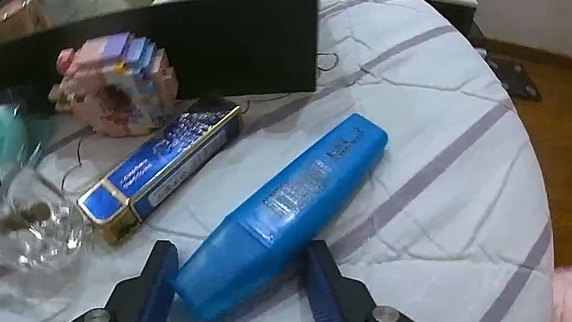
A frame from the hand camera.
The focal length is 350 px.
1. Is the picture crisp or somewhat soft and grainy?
Somewhat soft and grainy
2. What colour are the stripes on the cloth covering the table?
The stripes on the cloth are a greyish purple.
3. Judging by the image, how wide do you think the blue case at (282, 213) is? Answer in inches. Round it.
Somewhere near 1 inch.
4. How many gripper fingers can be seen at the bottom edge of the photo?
Two
